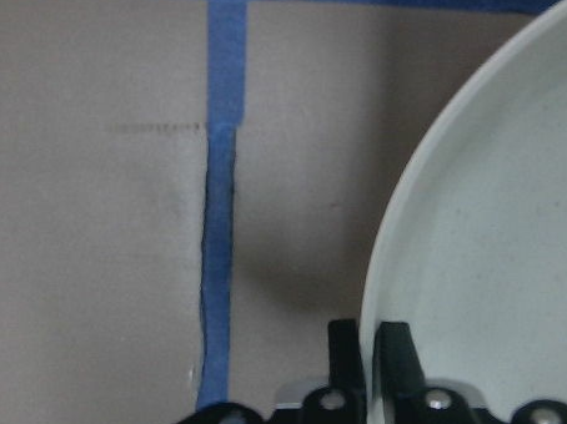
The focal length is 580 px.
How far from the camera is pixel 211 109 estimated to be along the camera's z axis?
16.0cm

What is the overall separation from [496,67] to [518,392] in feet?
0.311

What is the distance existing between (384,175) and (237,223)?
1.71 inches

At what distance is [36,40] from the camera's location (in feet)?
0.520

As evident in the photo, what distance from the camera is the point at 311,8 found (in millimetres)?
152

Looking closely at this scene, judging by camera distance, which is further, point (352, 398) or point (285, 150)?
point (285, 150)

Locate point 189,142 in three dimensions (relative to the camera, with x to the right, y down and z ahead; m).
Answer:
(-0.026, -0.019, 0.162)

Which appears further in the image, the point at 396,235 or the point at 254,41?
the point at 254,41

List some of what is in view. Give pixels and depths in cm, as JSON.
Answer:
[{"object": "plate", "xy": [518, 284], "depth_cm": 15.1}]

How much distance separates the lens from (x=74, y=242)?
17.2 centimetres

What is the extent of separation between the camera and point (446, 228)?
14.6 centimetres

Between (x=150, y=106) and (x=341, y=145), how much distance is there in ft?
0.172

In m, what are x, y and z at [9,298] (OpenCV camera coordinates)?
(-0.080, 0.026, 0.178)

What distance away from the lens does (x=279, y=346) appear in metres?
0.176

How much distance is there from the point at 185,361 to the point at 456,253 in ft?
0.287

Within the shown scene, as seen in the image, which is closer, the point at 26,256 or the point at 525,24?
the point at 525,24

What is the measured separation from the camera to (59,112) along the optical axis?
16.3cm

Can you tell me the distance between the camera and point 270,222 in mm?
167
